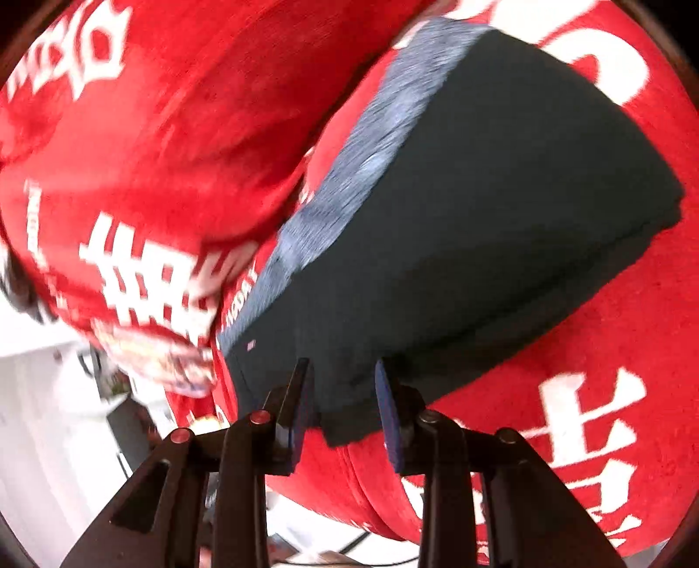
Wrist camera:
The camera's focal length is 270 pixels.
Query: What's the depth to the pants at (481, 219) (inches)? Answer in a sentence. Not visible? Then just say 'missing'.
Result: The camera's distance to the pants at (481, 219) comes out to 4.6 inches.
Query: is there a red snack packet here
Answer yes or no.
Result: No
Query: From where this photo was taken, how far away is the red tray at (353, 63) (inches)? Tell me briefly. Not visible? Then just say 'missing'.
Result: missing
